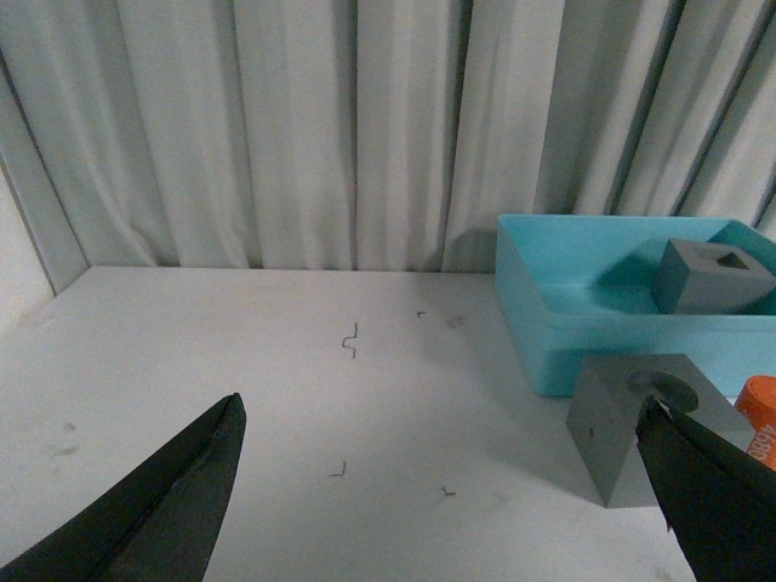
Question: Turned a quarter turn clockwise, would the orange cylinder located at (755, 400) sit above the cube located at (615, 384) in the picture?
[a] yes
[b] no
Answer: b

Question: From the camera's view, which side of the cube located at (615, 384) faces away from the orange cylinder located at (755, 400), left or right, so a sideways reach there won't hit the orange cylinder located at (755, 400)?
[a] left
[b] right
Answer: a

